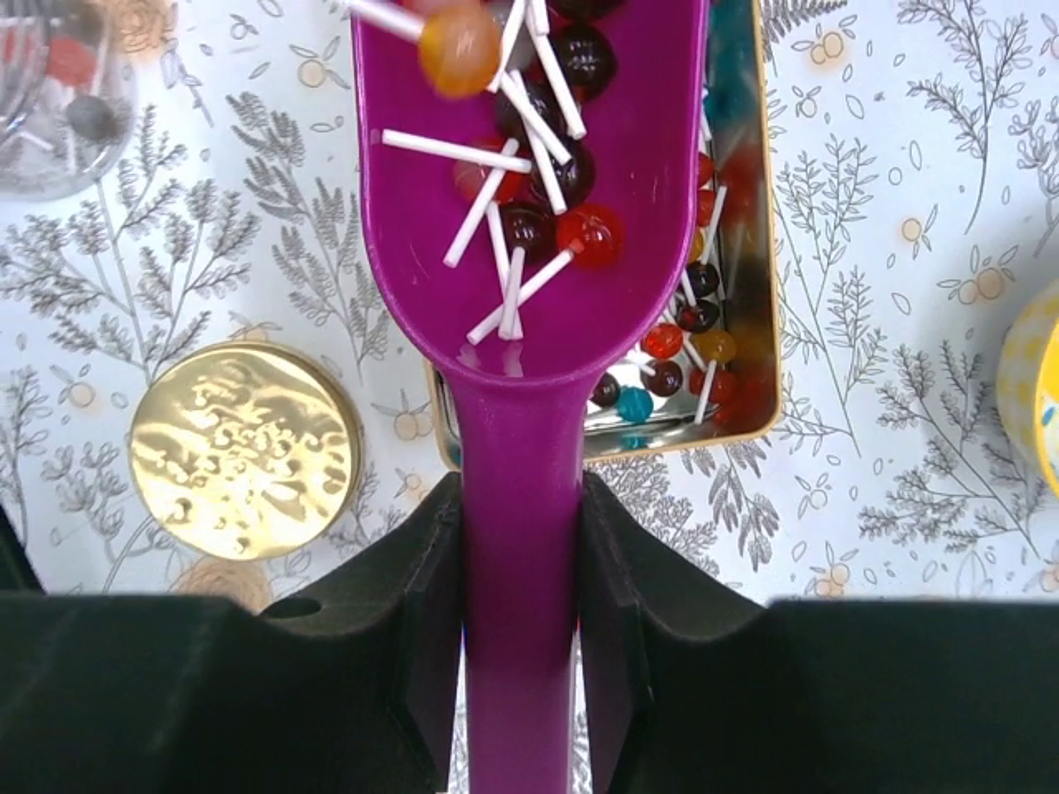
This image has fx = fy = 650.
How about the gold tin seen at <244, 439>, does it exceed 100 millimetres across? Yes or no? no
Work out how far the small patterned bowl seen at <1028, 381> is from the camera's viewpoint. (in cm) Somewhere near 22.4 centimetres.
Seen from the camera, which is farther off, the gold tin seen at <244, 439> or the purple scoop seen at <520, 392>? I'd go with the gold tin.
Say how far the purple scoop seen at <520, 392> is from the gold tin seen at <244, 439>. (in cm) About 17.1 centimetres.
